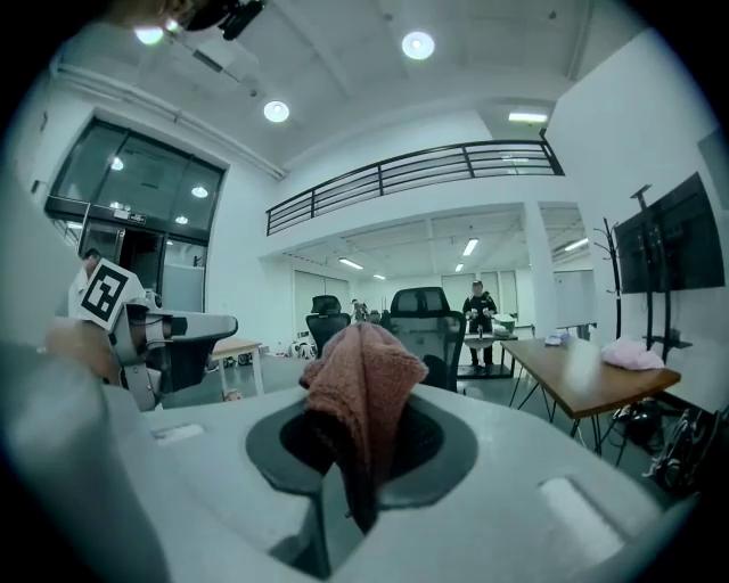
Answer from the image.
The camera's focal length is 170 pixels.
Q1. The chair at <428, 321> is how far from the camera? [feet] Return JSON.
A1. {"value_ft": 3.2}

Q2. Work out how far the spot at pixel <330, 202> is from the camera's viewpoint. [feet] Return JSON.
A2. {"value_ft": 10.4}

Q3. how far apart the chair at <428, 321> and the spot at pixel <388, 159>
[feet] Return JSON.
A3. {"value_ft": 10.2}

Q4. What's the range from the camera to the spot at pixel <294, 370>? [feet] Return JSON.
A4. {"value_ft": 9.1}

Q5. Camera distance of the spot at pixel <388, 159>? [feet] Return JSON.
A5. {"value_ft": 8.8}

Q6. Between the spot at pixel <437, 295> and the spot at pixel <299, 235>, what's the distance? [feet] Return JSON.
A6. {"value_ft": 10.2}

